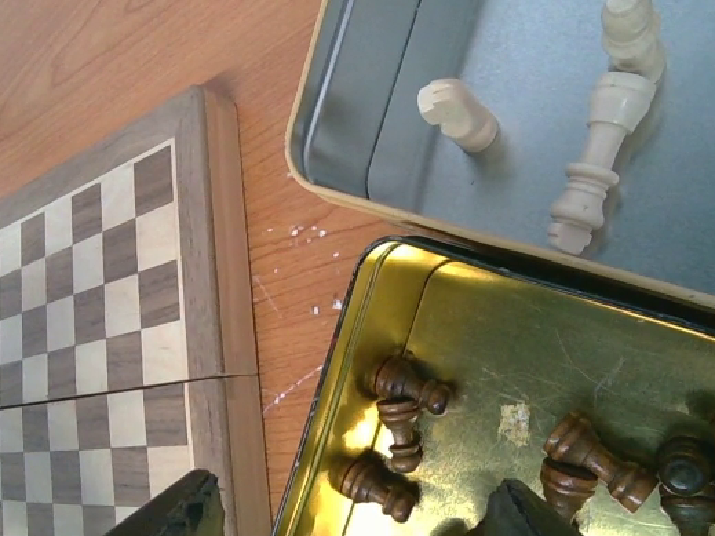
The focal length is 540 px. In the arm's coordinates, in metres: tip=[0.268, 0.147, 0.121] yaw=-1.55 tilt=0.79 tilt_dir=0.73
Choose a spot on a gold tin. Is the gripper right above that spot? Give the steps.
Gold tin: pixel (535, 338)
Going straight down, the gripper lands at: (536, 430)
Offset right in the image ≈ 0.001 m
Offset up in the image ≈ 0.032 m
Image right, in the arm's axes = (cos(yaw), sin(yaw)) = (cos(-1.55), sin(-1.55)) = (0.021, -1.000)
Image up, in the arm's axes = (-sin(yaw), cos(yaw)) = (1.000, 0.021)
Move = offset right × image right + offset up × image up = 0.001 × (0.021, -1.000) + 0.032 × (1.000, 0.021) = (0.032, 0.000) m
Goal = tip + move = (0.268, 0.147) + (0.032, 0.000) = (0.300, 0.147) m
Length of the move = √(0.032² + 0.000²) = 0.032 m
Lined up (within 0.02 m)? 0.032 ≥ 0.02, so no
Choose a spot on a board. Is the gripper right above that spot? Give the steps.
Board: pixel (106, 364)
Going straight down, the gripper lands at: (536, 430)
Offset right in the image ≈ -0.218 m
Offset up in the image ≈ 0.025 m
Image right, in the arm's axes = (cos(yaw), sin(yaw)) = (cos(-1.55), sin(-1.55)) = (0.021, -1.000)
Image up, in the arm's axes = (-sin(yaw), cos(yaw)) = (1.000, 0.021)
Move = offset right × image right + offset up × image up = -0.218 × (0.021, -1.000) + 0.025 × (1.000, 0.021) = (0.020, 0.219) m
Goal = tip + move = (0.268, 0.147) + (0.020, 0.219) = (0.288, 0.366) m
Length of the move = √(0.020² + 0.219²) = 0.220 m
Lined up (within 0.02 m)? 0.220 ≥ 0.02, so no
